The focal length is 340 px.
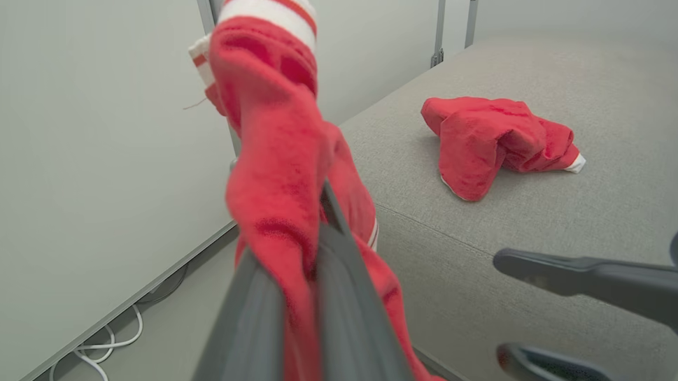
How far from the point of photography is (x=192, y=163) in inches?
29.04

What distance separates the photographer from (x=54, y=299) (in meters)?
0.592

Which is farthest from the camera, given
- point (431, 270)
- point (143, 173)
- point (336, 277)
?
point (143, 173)

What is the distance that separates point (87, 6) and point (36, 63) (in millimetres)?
119

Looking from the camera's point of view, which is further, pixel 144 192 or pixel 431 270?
pixel 144 192

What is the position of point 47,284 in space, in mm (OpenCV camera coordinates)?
(-521, 171, 571)

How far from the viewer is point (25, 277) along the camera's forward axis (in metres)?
0.538

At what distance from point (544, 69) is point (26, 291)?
3.733ft

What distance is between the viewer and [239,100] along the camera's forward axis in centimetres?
8.7

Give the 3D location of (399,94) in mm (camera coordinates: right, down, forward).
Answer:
(144, -229, 805)

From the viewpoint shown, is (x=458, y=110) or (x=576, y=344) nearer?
(x=576, y=344)

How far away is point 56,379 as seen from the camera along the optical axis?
66.2 cm

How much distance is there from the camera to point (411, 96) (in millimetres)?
757

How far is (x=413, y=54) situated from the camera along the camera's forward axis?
1.374 meters

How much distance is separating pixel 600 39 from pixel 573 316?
1.016 m

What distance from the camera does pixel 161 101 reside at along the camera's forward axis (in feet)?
2.063

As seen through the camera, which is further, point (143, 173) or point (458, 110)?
point (143, 173)

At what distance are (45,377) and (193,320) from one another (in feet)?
1.021

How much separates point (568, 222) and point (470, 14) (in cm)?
121.0

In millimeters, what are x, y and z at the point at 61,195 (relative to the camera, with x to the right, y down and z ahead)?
(-476, 11, 541)

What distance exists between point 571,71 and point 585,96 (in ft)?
0.535

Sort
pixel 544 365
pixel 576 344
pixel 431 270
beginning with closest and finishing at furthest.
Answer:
pixel 544 365
pixel 576 344
pixel 431 270

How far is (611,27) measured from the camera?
1075 millimetres
